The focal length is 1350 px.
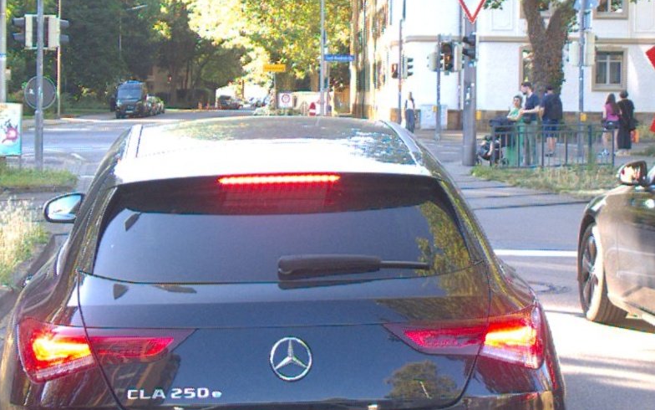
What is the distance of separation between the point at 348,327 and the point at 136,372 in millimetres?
588

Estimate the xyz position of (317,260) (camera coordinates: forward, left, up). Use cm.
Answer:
(374, 3, -14)

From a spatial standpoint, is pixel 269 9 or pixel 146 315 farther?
pixel 269 9

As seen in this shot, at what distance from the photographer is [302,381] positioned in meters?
3.59

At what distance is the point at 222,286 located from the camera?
3.76 meters

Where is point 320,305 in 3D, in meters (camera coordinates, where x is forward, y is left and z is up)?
(3.69, 0.02, -0.26)

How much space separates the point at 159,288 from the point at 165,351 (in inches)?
10.5

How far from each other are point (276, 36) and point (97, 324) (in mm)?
59144

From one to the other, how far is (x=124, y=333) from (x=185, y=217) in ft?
1.78

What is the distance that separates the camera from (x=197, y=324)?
3631mm

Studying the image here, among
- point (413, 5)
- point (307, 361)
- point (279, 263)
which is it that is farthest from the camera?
point (413, 5)

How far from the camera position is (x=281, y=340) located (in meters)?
3.62

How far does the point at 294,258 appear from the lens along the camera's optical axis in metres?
3.80

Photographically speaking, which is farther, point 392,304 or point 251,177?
point 251,177

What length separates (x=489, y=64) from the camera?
58580 mm

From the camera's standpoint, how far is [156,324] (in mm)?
3720

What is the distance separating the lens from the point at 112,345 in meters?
3.67

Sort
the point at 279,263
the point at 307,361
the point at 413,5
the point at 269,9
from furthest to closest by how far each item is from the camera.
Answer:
the point at 269,9, the point at 413,5, the point at 279,263, the point at 307,361

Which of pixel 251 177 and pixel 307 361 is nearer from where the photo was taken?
pixel 307 361

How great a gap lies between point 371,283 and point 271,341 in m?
0.36

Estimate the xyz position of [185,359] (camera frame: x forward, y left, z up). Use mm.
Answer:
(3549, 373, -383)

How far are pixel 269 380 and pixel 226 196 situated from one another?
72 cm

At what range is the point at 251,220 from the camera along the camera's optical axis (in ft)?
13.1
